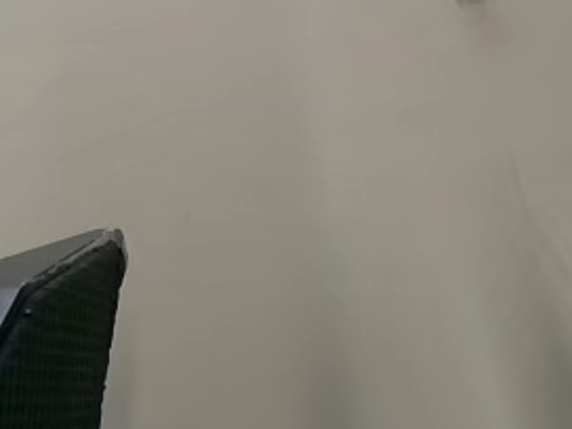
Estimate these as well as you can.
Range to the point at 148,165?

around 15.7 cm

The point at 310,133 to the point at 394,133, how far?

around 1.7 cm

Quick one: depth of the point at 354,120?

around 16.4 cm

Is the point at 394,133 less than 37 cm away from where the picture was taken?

yes

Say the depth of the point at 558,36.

around 17.7 cm

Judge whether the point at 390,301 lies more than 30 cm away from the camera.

no

